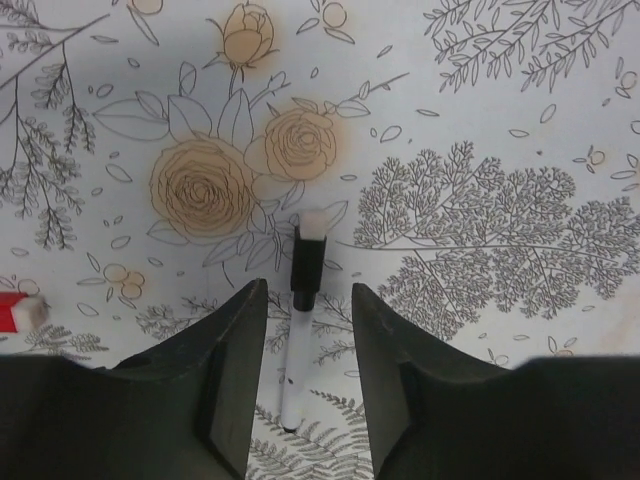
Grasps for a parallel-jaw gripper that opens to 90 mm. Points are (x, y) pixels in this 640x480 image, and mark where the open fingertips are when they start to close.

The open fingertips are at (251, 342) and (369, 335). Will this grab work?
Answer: No

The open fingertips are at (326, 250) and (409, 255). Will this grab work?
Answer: No

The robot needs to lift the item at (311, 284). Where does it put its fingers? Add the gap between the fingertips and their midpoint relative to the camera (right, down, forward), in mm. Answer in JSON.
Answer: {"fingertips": [[265, 260], [349, 264]], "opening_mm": 34, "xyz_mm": [-2, 8, 159]}

